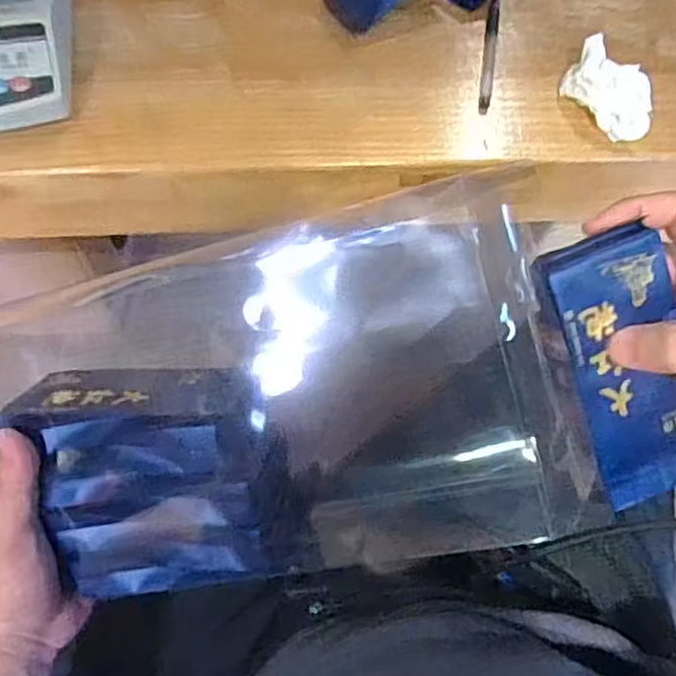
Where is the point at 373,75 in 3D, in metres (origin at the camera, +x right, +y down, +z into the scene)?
(0.031, -0.226, 0.620)

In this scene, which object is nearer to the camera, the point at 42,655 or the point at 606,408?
the point at 606,408

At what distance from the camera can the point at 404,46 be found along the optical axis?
0.634 meters

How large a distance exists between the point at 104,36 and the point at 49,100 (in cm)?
9.9

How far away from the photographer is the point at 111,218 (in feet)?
2.023

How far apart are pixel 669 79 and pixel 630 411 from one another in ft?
1.387

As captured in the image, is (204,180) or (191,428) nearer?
(191,428)

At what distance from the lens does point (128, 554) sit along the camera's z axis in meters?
0.410

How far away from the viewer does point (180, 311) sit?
4.106 ft

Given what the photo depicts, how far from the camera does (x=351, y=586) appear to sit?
1.575 feet

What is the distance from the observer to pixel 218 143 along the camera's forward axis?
1.928ft

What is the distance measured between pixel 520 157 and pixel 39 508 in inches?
17.52

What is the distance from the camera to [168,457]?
14.60 inches

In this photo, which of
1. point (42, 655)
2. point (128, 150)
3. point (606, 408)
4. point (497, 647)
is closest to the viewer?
point (606, 408)

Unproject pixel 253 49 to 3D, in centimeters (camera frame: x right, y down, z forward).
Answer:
(-7.3, -25.0, 62.5)

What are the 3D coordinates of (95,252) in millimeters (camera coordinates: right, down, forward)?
(-358, -127, 1080)

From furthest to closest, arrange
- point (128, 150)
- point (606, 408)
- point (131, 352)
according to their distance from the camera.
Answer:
point (131, 352)
point (128, 150)
point (606, 408)

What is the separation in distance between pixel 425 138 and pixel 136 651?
0.449 meters

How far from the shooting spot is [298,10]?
2.104ft

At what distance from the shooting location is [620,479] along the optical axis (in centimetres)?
35.5

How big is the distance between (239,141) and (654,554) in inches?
18.31

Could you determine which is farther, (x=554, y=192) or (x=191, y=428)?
(x=554, y=192)

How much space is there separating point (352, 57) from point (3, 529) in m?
0.458
